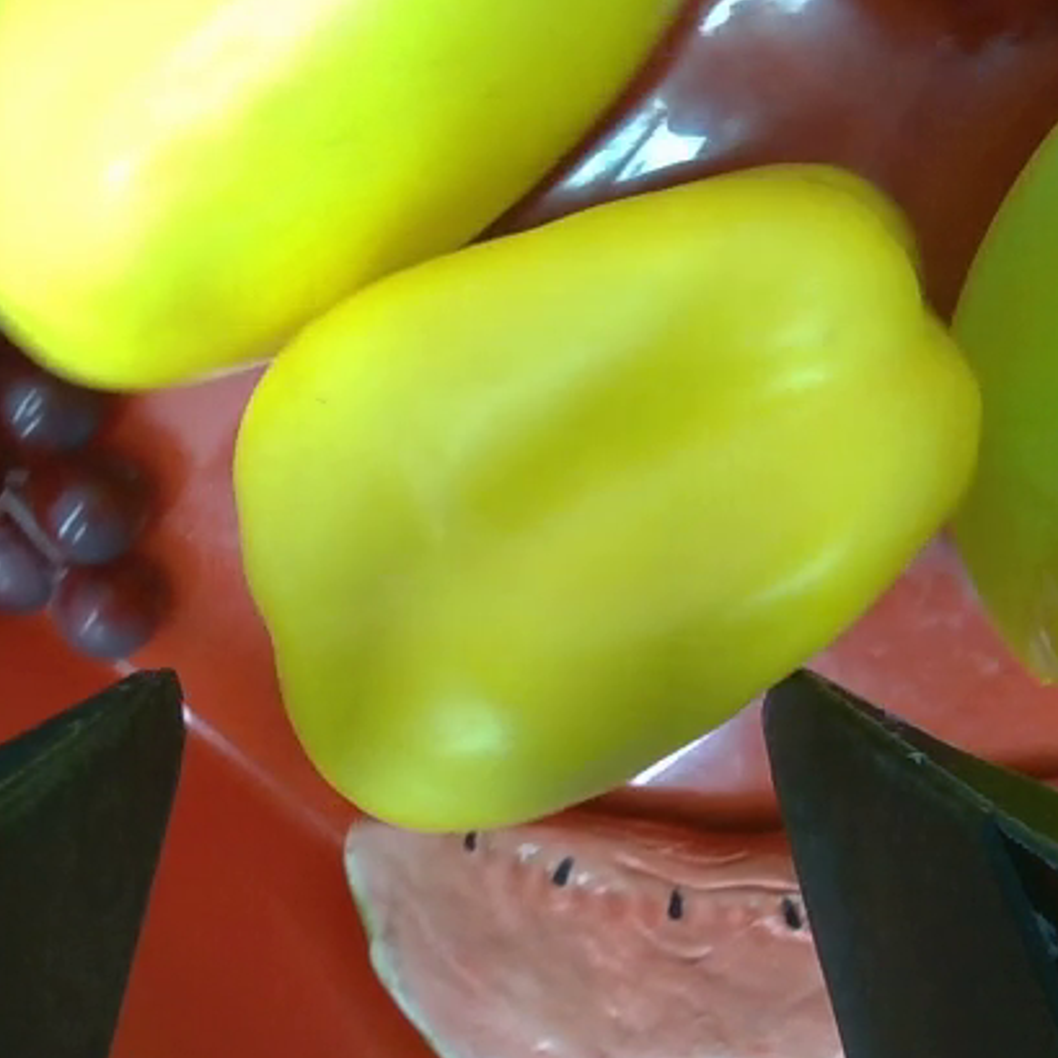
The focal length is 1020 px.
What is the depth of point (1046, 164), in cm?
11.2
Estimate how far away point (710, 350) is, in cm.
10.7
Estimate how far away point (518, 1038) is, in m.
0.189
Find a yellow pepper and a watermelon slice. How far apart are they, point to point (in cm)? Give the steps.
Yellow pepper: at (591, 469), depth ~ 11.1 cm
Watermelon slice: at (611, 973), depth ~ 18.9 cm
Gap in the image plane ~ 8.7 cm
Depth gap = 18.9 - 11.1 = 7.8 cm
Distance = sqrt(gap in the image plane**2 + depth gap**2) = sqrt(8.7**2 + 7.8**2) = 11.7 cm
